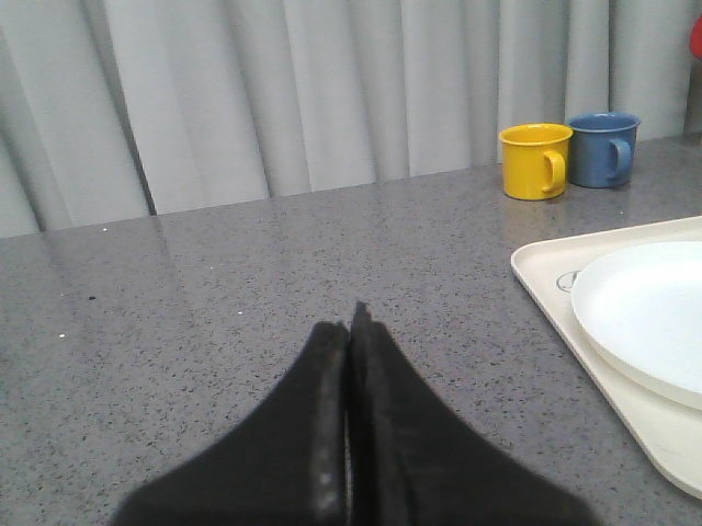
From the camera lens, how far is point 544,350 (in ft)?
1.206

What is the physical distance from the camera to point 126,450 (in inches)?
13.14

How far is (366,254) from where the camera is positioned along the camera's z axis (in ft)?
1.751

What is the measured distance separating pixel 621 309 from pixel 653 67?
43.8 centimetres

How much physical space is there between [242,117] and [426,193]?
0.245m

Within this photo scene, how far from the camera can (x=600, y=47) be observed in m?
0.675

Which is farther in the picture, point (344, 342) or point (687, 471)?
point (687, 471)

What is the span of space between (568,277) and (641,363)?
4.38 inches

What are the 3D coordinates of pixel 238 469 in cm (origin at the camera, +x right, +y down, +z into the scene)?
(-1.3, 2.6, 6.2)

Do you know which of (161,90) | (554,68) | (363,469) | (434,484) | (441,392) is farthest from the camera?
(554,68)

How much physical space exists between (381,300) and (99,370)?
226 millimetres

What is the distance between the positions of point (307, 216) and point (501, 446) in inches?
15.56

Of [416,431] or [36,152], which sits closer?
[416,431]

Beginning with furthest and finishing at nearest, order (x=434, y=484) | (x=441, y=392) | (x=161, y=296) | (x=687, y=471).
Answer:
(x=161, y=296) > (x=441, y=392) > (x=687, y=471) > (x=434, y=484)

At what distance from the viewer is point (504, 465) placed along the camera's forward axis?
0.214ft

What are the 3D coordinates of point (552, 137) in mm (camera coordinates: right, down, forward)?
(225, -114, 608)

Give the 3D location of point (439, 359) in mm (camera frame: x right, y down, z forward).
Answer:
(60, 84, 372)

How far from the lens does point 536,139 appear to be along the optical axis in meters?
0.622

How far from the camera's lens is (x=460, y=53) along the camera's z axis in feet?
2.178

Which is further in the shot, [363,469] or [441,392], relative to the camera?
[441,392]

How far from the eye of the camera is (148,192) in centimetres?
71.7

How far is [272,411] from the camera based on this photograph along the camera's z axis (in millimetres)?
78

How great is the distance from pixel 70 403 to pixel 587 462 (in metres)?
0.336
